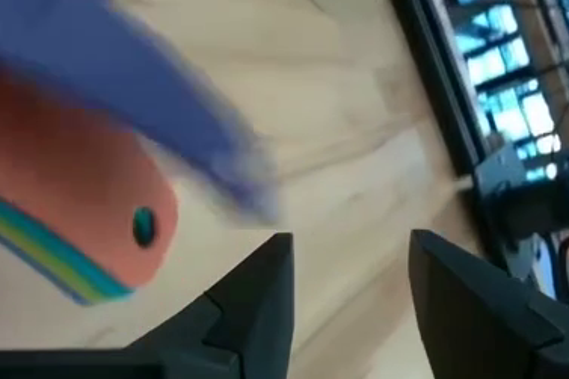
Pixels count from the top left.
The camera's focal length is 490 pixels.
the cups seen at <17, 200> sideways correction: 6.9 cm to the left
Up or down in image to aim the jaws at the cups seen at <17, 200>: Up
